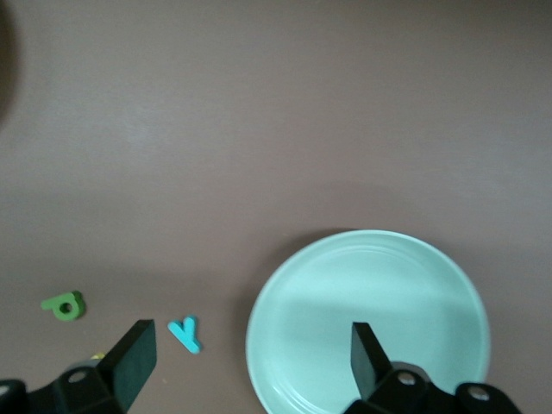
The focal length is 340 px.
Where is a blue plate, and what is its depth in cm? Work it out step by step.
Position in the image: (385, 279)
Opposite edges: (246, 340), (479, 297)
Span in the image = √((479 - 246)² + (340 - 297)²) = 237 px
Real span ≈ 19.3 cm
Distance from the camera = focal length · real span / span in the image = 340 · 19.3 / 237 = 27.7 cm
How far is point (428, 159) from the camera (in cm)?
28.8
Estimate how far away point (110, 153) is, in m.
0.29
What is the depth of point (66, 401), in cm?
9.5
